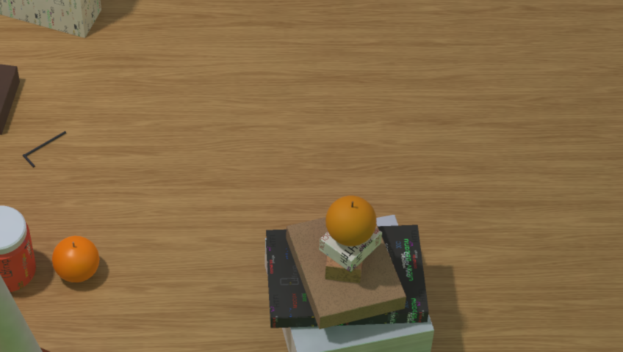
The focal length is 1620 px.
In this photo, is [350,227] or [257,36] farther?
[257,36]

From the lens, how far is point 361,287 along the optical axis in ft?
6.78

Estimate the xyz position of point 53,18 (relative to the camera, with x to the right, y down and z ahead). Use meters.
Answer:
(-0.392, -0.239, 2.464)

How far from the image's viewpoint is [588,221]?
2290mm

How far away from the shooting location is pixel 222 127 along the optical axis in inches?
93.53

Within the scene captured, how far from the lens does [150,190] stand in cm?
230.1

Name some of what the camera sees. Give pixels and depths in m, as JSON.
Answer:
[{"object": "hex key", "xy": [40, 147], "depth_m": 2.339}]

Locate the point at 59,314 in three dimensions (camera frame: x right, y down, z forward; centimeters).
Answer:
(-33.7, 18.6, 217.0)

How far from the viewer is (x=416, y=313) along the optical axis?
2.08m

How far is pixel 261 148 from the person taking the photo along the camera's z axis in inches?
92.65

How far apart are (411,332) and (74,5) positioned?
74.4 cm

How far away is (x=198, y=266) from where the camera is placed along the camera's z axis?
2224 millimetres

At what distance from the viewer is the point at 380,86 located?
243.3 centimetres

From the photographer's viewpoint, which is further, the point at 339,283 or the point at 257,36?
the point at 257,36

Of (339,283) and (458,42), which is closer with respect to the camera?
(339,283)

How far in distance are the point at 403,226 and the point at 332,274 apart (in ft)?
0.50

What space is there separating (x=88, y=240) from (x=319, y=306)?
351 mm

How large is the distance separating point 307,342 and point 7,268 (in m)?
0.41
